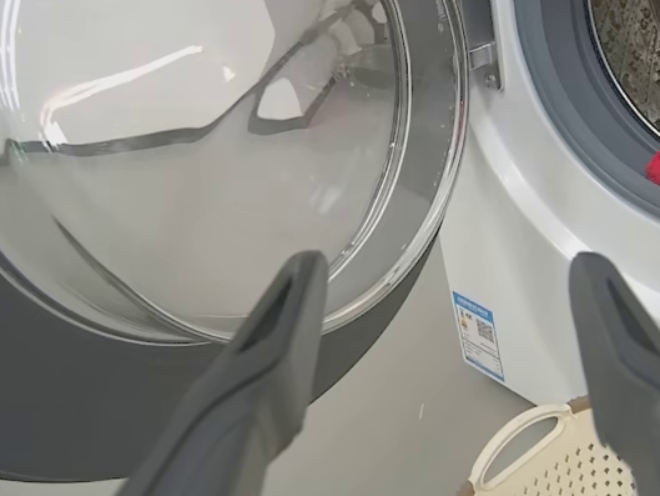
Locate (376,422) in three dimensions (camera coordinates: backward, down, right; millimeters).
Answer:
(-791, 223, 59)

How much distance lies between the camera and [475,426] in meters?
0.734

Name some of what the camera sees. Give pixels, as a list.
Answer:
- metal hinge (479, 21)

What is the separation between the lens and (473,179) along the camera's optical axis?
59.6 centimetres

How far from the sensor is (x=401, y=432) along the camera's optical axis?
76.4 centimetres

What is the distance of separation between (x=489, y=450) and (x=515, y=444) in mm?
35

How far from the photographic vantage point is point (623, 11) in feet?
2.231

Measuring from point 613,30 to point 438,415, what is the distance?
519 millimetres

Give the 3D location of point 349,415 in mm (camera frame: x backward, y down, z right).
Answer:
(-816, 218, 26)

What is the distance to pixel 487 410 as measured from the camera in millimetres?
752

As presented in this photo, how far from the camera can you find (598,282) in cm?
8.7

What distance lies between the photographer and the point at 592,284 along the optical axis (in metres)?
0.087

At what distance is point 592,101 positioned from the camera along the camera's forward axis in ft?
1.644

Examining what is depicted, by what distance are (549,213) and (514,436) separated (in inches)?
8.02
